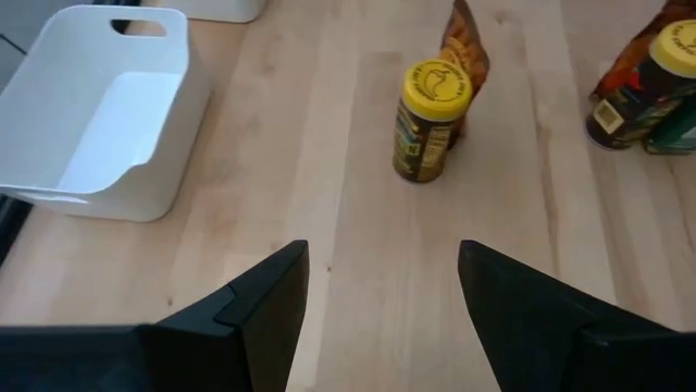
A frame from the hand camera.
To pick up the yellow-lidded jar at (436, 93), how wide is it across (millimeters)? Close to 43 millimeters.
